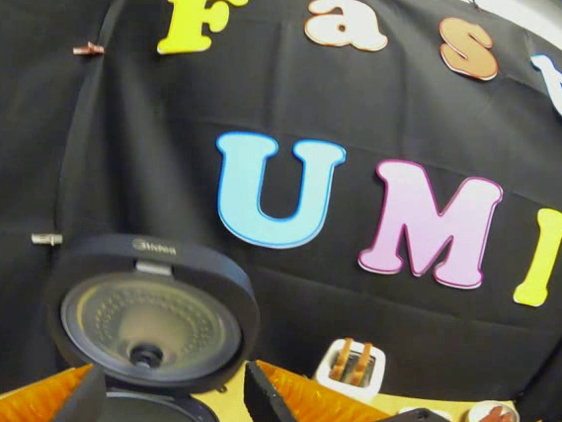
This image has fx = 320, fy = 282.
Query: Point [331, 360] — depth in cm? Use a full sentence.
Result: Looking through the camera, point [331, 360] is about 55.2 cm away.
Query: How far from point [331, 360] is point [38, 178] in cm? Use a full sentence.
Result: The distance separating point [38, 178] and point [331, 360] is roughly 96.3 cm.
Query: In this image, which is closer: point [58, 391] or point [131, 121]? Use a full sentence.
Result: Looking at point [58, 391] and point [131, 121], the camera sits closer to point [58, 391].
